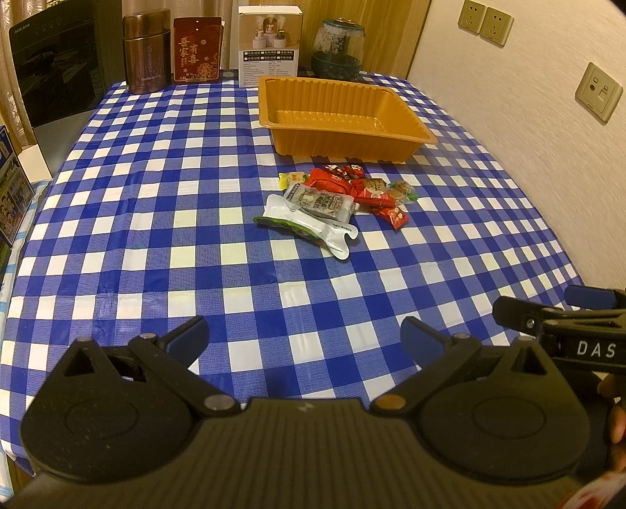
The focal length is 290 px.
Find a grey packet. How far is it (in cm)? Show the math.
Pixel: (321, 201)
Edge pixels: (284, 194), (353, 211)
Size in pixels = √((353 − 284)² + (211 − 194)²) = 71 px
True size ≈ 8.6 cm
Distance from the camera = focal length × true size / size in pixels = 290 × 8.6 / 71 = 35.1 cm
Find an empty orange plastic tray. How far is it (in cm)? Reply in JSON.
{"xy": [344, 139], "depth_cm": 39.5}
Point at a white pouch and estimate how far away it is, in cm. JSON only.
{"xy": [308, 227], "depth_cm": 31.3}
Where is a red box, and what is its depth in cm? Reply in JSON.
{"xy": [197, 49], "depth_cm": 49.2}
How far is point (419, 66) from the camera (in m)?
0.708
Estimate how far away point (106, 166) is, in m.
0.356
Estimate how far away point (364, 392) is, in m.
0.228
